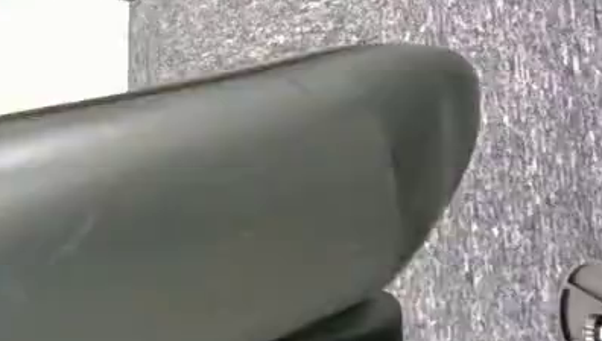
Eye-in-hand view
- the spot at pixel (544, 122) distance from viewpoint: 58 centimetres
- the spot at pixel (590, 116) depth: 56 centimetres
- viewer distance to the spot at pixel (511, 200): 60 centimetres
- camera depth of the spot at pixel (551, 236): 58 centimetres
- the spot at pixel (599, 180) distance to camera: 55 centimetres
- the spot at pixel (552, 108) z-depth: 58 centimetres
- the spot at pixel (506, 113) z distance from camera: 61 centimetres
